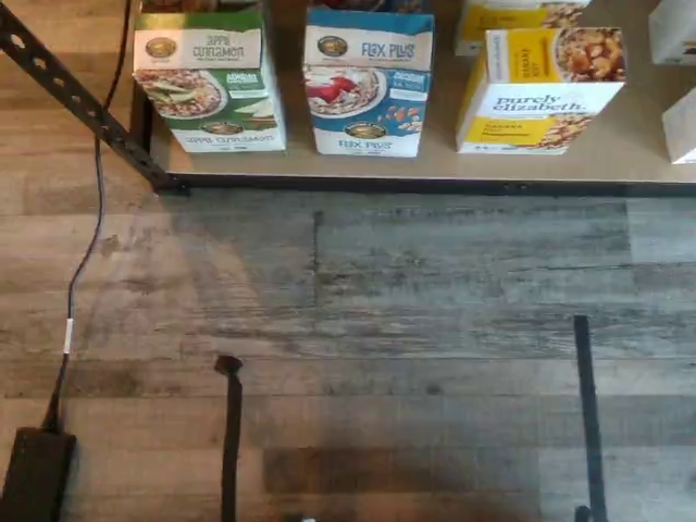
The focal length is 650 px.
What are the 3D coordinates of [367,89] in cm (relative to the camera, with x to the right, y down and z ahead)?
(1.0, -18.5, 66.5)

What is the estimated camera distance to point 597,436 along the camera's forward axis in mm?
839

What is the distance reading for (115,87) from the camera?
3.004 feet

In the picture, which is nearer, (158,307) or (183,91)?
(183,91)

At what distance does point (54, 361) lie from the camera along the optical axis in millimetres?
873

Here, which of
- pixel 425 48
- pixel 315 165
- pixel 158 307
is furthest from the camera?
pixel 158 307

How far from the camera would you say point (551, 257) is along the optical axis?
0.875 metres

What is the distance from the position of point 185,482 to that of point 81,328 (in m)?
0.246

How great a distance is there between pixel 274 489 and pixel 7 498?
0.331m

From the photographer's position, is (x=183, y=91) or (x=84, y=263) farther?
(x=84, y=263)

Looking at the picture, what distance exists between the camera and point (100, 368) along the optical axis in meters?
0.871

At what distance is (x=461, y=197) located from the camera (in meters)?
0.892

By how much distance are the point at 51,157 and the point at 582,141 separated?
71.1 cm

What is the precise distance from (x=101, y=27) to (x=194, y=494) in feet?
2.153

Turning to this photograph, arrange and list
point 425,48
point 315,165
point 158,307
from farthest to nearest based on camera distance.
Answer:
point 158,307 → point 315,165 → point 425,48

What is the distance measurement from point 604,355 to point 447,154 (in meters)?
0.329

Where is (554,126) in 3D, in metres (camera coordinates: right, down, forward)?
(0.216, -0.161, 0.725)

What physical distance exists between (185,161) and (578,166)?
19.27 inches

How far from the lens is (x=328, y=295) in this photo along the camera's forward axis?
874mm

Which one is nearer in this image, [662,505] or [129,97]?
[662,505]

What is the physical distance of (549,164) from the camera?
818mm

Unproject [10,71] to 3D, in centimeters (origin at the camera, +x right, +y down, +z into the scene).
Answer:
(-49.4, -28.7, 93.9)

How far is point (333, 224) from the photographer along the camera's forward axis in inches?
35.01
